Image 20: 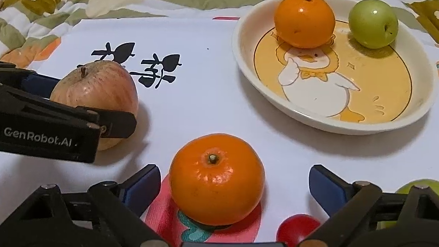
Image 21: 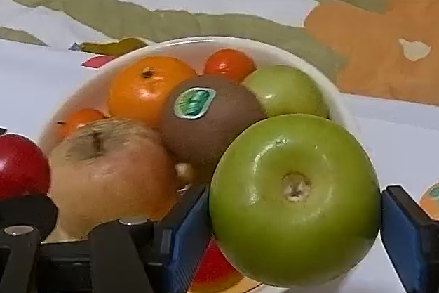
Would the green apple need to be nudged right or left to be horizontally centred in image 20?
left

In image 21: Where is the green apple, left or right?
right

